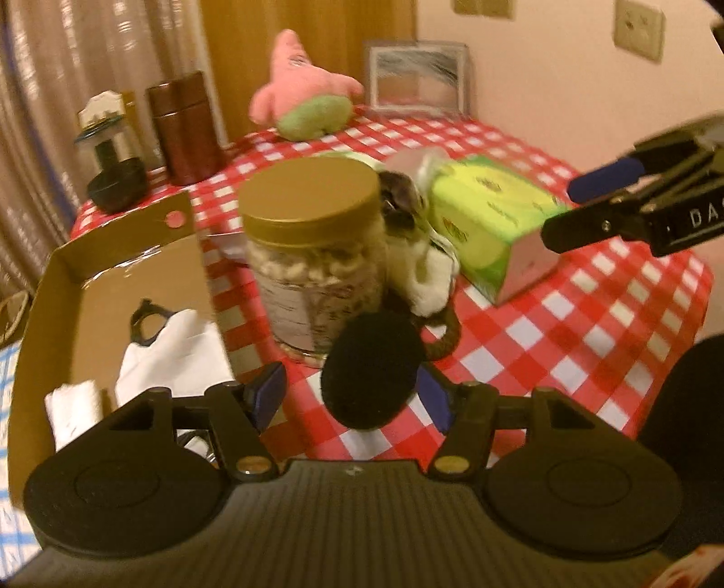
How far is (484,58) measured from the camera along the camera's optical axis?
0.540m

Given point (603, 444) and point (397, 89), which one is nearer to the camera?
point (603, 444)

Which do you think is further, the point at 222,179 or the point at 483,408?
the point at 222,179

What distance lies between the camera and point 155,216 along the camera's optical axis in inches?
14.49

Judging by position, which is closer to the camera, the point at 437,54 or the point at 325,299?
the point at 325,299

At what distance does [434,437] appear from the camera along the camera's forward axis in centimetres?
21.3

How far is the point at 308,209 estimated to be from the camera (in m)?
0.182

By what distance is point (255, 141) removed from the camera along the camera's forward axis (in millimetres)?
619

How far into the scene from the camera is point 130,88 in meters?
1.013

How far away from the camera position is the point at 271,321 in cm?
25.2

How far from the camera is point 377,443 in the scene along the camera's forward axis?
0.705 feet

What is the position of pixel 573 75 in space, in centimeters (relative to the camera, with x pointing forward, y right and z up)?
(39.0, 36.7, 35.0)

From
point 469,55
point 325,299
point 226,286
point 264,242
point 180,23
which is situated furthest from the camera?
point 180,23

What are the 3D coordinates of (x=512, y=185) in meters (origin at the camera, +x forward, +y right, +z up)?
(0.275, 0.146, 0.092)

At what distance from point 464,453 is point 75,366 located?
1.230 ft

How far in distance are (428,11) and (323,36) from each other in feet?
0.869

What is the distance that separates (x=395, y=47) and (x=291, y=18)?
228 mm

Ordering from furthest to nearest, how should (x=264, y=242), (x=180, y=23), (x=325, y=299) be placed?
(x=180, y=23) > (x=325, y=299) > (x=264, y=242)

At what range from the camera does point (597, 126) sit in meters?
0.398

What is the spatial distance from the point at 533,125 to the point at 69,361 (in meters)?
0.798

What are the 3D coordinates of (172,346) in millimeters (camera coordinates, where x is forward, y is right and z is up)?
(243, -147, -49)

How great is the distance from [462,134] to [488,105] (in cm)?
12.2

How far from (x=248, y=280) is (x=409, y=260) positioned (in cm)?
17.3
